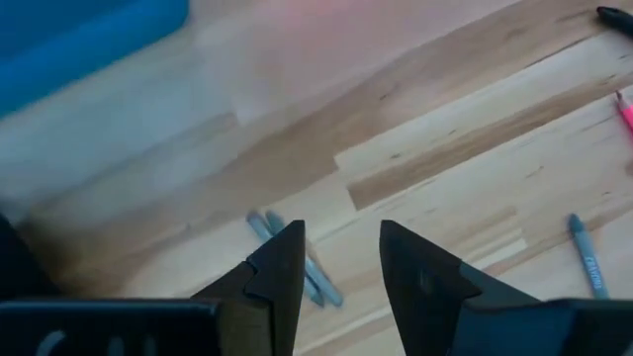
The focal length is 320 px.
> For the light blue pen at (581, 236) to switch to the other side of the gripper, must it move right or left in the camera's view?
left
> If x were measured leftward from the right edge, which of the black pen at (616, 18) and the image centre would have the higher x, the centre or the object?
the centre
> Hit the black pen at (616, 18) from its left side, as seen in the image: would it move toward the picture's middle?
no
